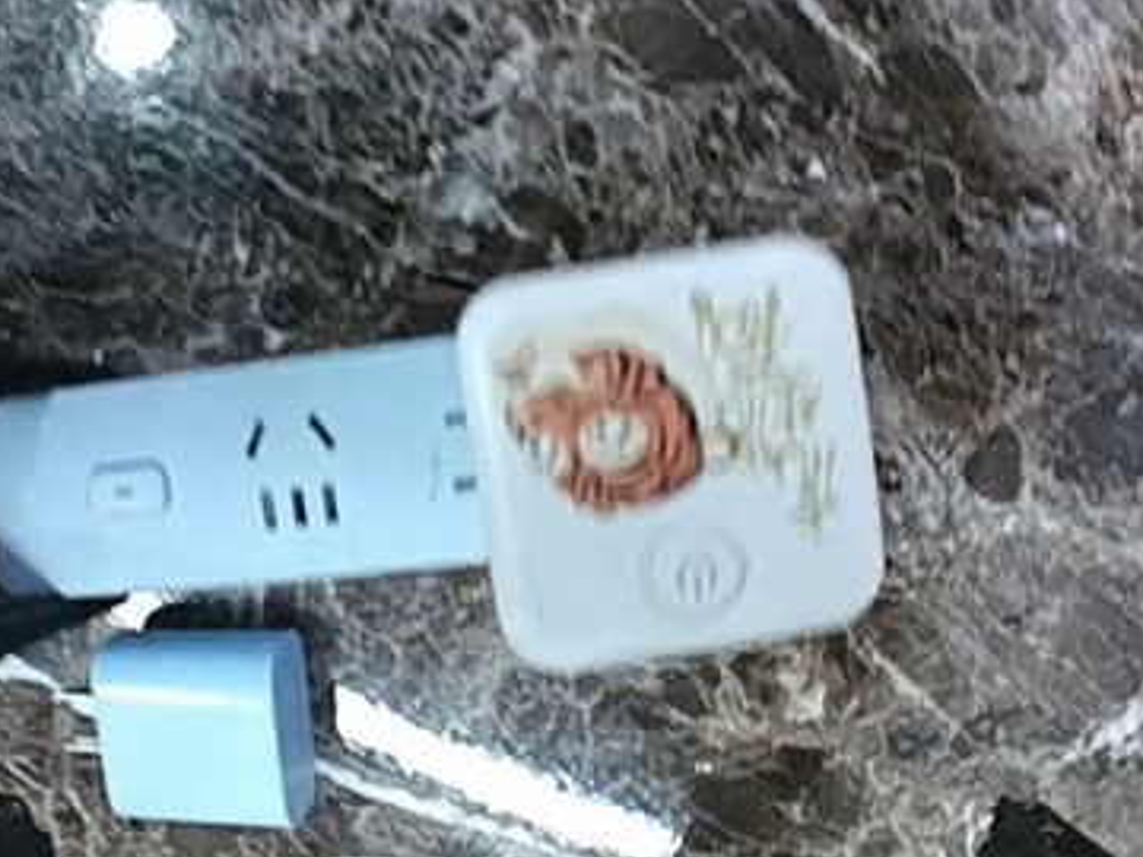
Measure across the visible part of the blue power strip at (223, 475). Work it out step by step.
Physical size ≈ 4.3 cm
Edge pixels: (209, 370), (239, 584)
Size in the image = √((239 - 209)² + (584 - 370)²) = 216 px
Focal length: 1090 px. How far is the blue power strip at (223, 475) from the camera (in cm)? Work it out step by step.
Depth = focal length · physical size / size in the image = 1090 · 4.3 / 216 = 21.7 cm
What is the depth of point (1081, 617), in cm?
22.8
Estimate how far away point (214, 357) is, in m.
0.239
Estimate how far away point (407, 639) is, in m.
0.237
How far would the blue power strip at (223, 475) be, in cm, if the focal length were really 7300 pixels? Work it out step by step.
Depth = focal length · physical size / size in the image = 7300 · 4.3 / 216 = 145.3 cm
